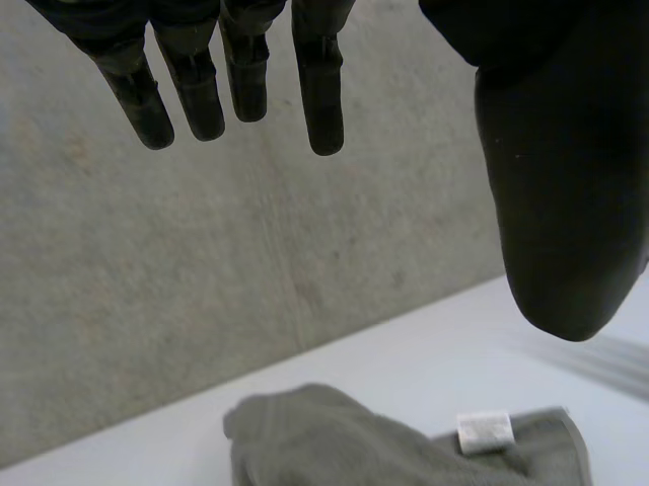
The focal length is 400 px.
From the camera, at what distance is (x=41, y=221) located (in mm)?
549

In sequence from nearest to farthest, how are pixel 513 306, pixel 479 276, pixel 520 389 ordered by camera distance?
pixel 520 389
pixel 513 306
pixel 479 276

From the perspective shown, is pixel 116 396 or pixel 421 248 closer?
pixel 116 396

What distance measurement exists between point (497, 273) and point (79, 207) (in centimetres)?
78.3

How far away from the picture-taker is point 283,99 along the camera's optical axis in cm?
66.0

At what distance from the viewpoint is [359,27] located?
2.293 feet

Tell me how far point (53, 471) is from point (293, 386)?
13.17 inches

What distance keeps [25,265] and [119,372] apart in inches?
7.88

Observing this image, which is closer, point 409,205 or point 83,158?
point 83,158

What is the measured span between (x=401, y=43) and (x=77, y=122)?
556 millimetres

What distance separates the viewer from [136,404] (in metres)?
0.610

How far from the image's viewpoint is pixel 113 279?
0.587m

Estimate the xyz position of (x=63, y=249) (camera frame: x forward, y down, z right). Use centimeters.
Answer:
(56.1, 0.5, -37.2)

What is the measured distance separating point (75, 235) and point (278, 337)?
1.140 ft

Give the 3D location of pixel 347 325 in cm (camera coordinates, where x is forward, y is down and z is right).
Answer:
(73.0, 14.5, 4.0)

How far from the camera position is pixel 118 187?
1.906 feet

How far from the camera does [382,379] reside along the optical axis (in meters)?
0.567

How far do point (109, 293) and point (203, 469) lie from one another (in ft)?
0.947

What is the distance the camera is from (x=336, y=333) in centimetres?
72.3

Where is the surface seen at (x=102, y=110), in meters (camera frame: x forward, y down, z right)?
(0.567, -0.195, -0.320)

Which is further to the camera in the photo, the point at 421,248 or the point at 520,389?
the point at 421,248

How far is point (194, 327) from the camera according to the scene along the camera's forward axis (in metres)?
0.633

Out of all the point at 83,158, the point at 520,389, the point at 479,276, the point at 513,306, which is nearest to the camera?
the point at 520,389
